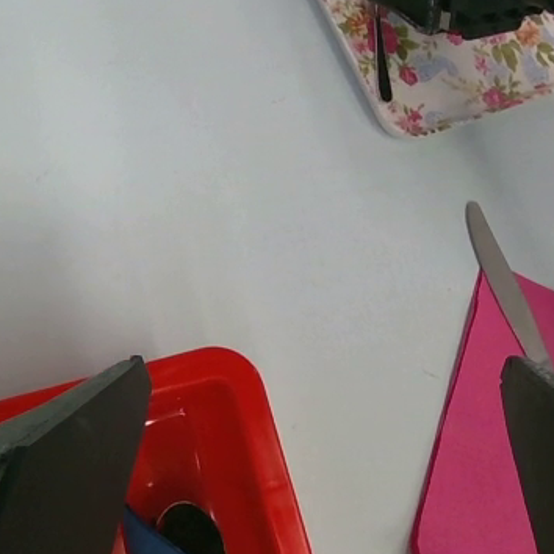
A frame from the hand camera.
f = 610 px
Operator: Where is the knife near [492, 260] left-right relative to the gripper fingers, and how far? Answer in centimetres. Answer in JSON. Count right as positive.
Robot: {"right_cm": 10.7}
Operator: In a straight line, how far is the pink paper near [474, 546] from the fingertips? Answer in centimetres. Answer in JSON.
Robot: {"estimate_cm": 24.3}
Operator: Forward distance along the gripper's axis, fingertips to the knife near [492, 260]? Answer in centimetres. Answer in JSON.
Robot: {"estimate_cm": 18.6}
